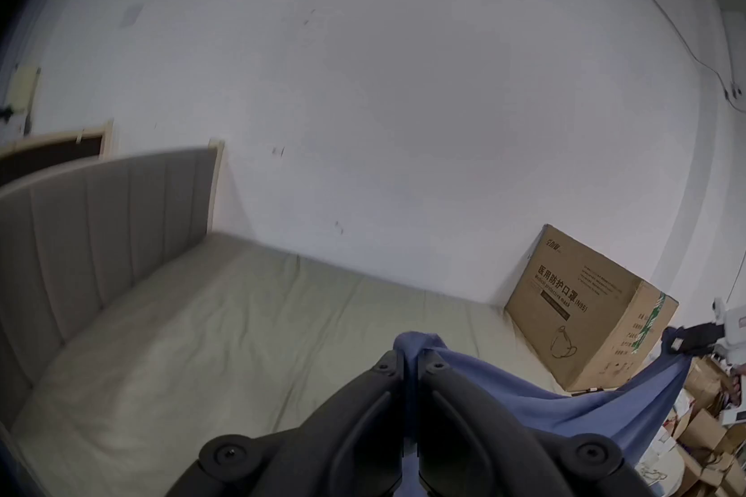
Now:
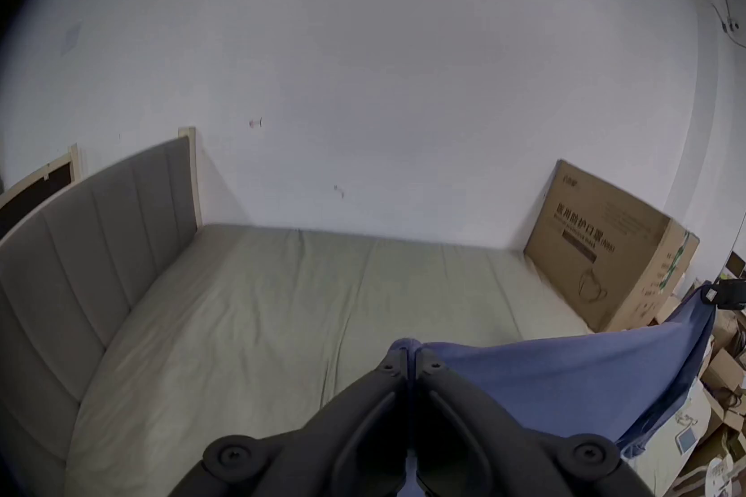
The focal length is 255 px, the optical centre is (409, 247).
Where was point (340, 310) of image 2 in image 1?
[321, 329]
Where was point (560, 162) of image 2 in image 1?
[546, 226]
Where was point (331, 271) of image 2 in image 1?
[319, 295]
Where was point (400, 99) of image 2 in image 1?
[405, 154]
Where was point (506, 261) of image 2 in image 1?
[485, 313]
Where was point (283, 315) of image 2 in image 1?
[269, 321]
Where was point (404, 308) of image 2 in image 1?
[379, 338]
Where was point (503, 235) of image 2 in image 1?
[485, 291]
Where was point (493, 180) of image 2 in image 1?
[481, 238]
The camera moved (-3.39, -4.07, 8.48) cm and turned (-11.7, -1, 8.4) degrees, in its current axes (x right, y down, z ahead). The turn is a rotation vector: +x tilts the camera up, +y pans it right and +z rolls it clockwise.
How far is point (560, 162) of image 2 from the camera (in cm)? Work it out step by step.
In image 1: (546, 226)
Lens distortion: too large to triangulate
Estimated depth ≈ 101.2 cm
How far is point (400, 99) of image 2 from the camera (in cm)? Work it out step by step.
In image 1: (405, 154)
Lens distortion: too large to triangulate
Estimated depth ≈ 78.6 cm
